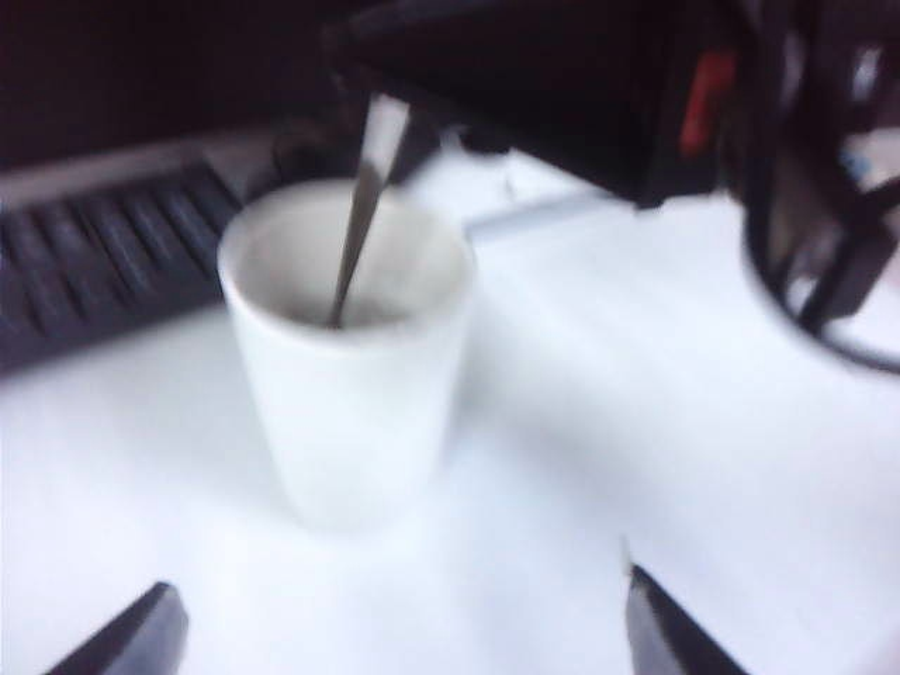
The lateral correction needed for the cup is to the left.
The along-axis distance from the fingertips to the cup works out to 94 mm.
